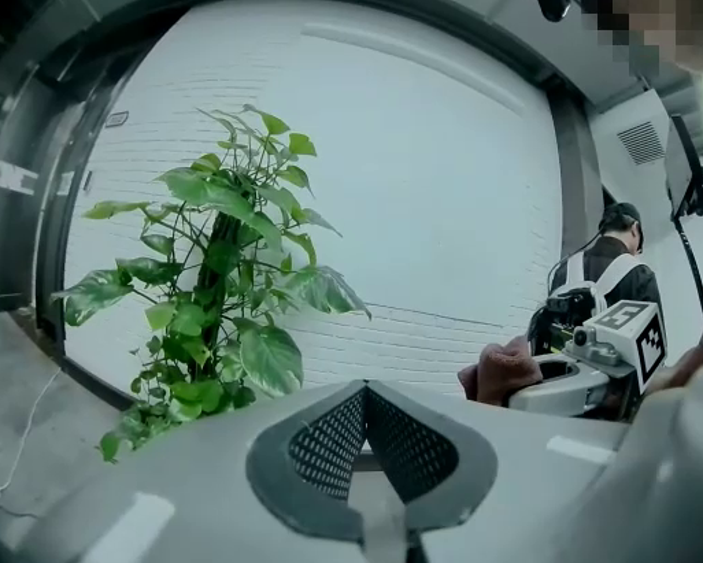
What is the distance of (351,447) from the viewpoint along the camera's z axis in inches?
3.37

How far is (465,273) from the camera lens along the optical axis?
40.40 inches

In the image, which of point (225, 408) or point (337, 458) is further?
point (225, 408)

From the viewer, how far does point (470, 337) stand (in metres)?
1.052

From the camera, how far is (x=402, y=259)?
988mm

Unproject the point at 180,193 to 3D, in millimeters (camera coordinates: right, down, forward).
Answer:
(-308, -156, 298)

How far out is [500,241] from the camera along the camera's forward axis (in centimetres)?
104.1

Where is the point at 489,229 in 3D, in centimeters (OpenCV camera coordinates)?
(79.7, -30.6, 103.1)

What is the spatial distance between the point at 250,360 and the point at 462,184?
1259mm

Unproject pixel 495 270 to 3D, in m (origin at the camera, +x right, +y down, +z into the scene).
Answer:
(0.837, -0.067, 1.046)

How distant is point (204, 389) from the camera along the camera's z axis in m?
0.453

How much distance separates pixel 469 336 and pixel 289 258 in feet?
3.382

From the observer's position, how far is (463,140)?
0.999 meters

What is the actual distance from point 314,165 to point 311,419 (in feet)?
3.508

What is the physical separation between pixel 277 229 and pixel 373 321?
0.671 meters

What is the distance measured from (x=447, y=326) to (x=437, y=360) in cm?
20.1

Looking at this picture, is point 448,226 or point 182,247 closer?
point 182,247

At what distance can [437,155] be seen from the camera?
3.233 feet

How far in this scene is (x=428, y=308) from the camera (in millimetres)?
1015

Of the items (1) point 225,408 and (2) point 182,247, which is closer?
(1) point 225,408

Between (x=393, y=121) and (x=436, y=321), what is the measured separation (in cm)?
112.0

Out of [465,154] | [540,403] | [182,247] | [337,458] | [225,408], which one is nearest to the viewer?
[337,458]

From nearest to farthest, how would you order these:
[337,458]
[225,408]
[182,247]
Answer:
[337,458], [225,408], [182,247]
